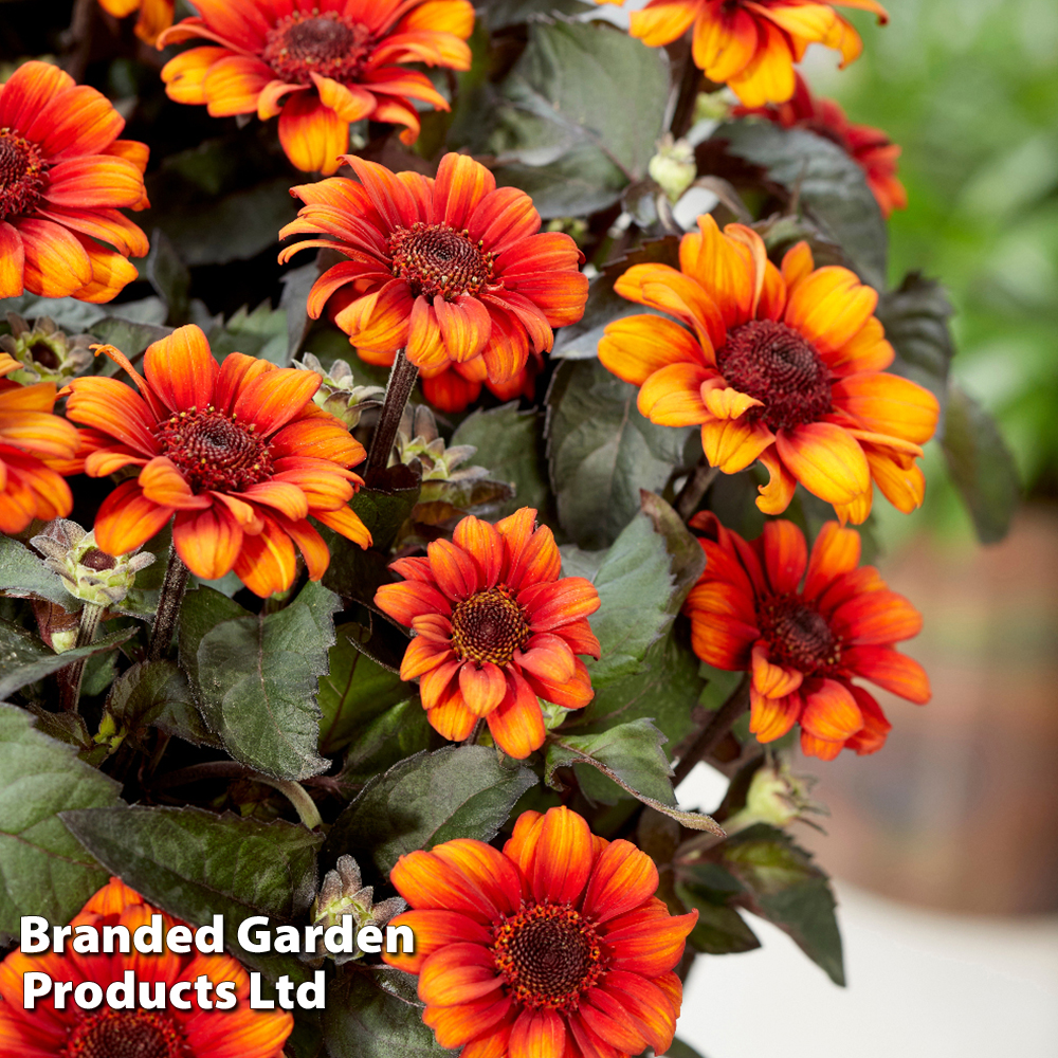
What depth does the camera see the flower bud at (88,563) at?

That's 37.1 cm.

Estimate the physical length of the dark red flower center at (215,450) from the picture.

It measures roughly 2.4 cm.

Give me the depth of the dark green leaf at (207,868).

That's 35.7 cm.

